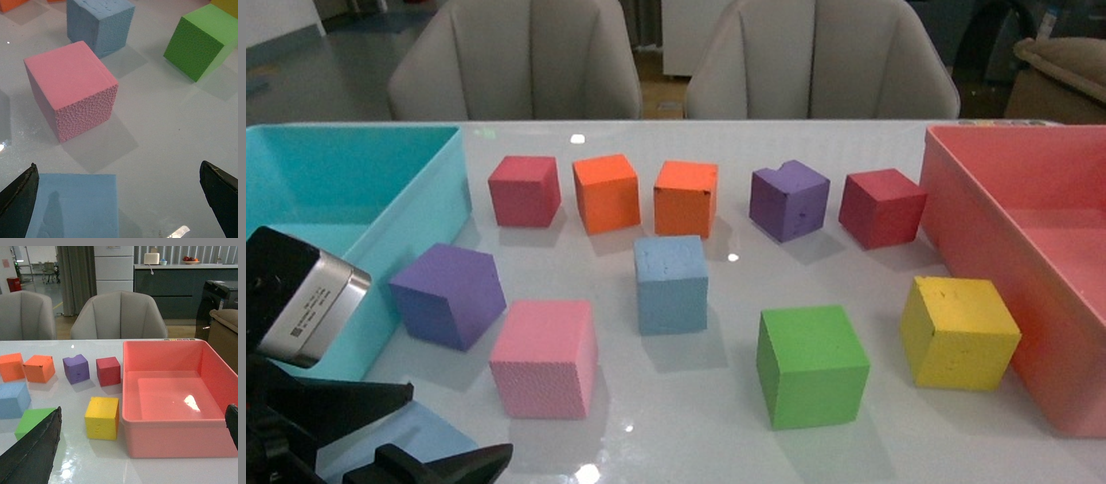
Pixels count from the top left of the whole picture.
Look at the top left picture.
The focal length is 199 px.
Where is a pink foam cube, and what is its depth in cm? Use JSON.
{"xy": [71, 88], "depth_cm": 15.6}
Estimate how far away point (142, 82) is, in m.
0.255
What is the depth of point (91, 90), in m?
0.157
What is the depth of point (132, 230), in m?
0.166
